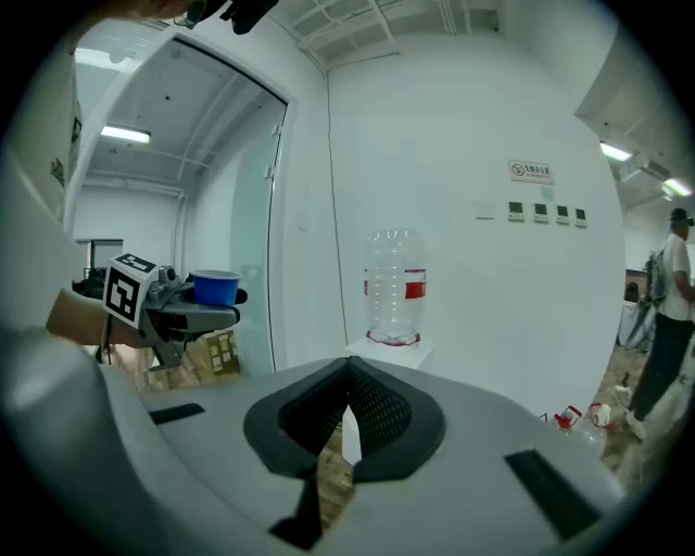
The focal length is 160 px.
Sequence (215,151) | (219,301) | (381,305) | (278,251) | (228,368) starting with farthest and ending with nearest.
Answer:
(215,151) > (228,368) > (278,251) > (381,305) > (219,301)

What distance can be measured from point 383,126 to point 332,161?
0.39m

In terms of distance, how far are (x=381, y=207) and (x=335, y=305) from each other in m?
0.62

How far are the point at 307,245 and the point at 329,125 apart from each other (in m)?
0.93

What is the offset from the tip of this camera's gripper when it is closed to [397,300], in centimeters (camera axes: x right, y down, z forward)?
(18.0, 2.7, 44.5)

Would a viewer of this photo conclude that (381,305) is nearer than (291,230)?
Yes

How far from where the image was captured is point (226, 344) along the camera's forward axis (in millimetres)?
1508

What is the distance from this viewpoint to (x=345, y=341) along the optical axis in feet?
3.13

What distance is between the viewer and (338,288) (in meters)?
0.96

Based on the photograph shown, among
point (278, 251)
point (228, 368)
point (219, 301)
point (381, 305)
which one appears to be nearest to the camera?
point (219, 301)

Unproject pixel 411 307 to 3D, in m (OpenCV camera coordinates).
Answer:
(0.222, 0.109, 0.552)

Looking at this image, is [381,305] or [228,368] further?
[228,368]

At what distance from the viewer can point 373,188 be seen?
844 millimetres

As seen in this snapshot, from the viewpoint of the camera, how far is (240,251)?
1156 mm

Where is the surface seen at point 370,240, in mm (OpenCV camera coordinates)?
(88, -141, 620)

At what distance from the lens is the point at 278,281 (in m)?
0.88

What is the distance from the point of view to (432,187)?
701 mm

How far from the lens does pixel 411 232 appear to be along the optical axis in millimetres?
548

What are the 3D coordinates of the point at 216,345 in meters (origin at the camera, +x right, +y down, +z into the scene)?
(-1.399, 0.735, 1.403)

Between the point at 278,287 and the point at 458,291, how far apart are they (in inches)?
36.53

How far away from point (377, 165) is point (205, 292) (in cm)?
98.7

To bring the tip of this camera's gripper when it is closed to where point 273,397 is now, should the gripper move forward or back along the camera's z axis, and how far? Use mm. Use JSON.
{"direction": "back", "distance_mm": 47}

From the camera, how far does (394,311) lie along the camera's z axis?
0.56 m

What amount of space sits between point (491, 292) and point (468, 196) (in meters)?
0.46

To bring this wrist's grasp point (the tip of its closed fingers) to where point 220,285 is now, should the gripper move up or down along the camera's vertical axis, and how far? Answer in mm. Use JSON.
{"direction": "up", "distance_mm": 43}

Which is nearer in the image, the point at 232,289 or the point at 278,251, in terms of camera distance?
the point at 232,289

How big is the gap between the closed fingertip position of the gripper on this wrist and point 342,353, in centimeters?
96.0
